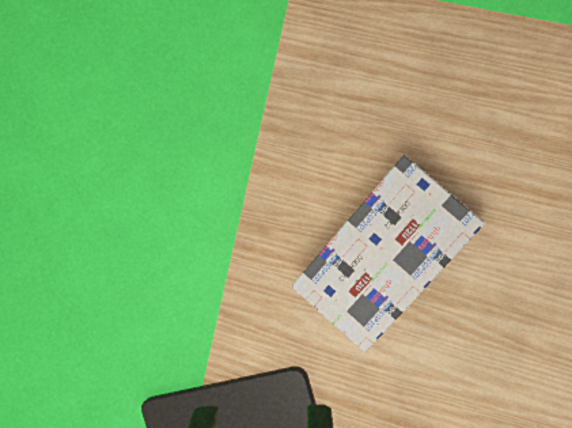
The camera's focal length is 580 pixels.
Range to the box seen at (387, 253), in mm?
Approximately 402mm
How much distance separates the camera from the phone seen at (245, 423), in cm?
Approximately 47.1cm
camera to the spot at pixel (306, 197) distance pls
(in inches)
Approximately 17.8in
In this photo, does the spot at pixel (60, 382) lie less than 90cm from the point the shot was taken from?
Yes
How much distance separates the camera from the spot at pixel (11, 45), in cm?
Approximately 50.9cm
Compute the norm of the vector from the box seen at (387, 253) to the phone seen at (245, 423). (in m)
Approximately 0.192m
